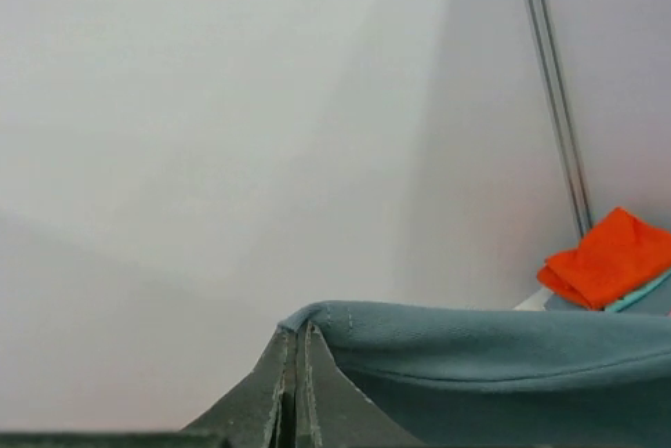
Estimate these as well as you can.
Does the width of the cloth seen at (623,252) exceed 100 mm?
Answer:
Yes
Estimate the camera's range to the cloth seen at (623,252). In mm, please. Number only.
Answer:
975
